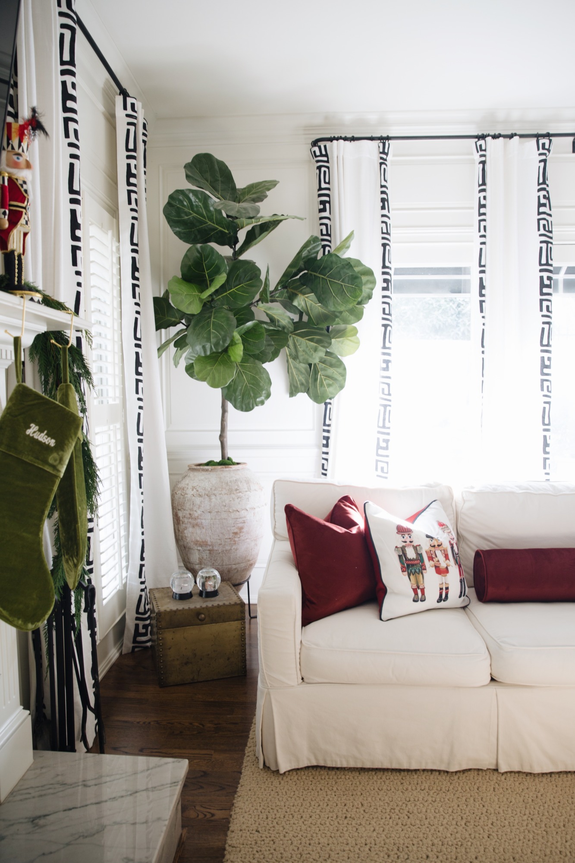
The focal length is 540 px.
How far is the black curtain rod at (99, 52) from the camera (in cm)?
235.2
